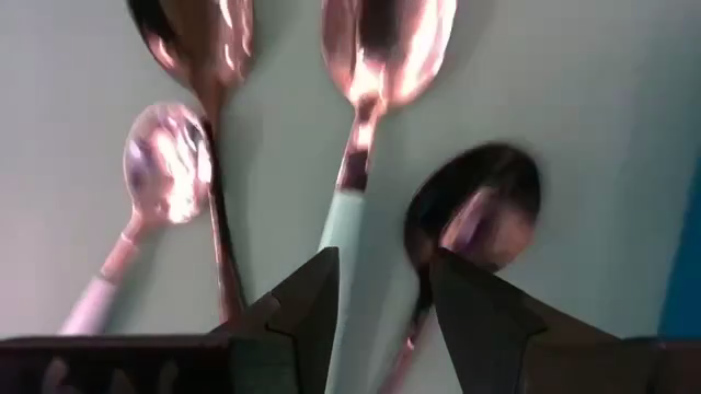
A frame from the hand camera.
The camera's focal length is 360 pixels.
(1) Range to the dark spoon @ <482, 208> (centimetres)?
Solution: about 12.1 centimetres
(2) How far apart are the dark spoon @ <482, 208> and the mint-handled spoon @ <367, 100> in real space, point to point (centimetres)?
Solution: about 5.3 centimetres
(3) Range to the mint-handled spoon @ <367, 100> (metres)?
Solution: about 0.117 metres
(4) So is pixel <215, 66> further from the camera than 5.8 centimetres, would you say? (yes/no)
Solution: yes
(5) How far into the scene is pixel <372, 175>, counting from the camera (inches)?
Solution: about 4.9 inches
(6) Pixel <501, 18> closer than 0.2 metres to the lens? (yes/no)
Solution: yes
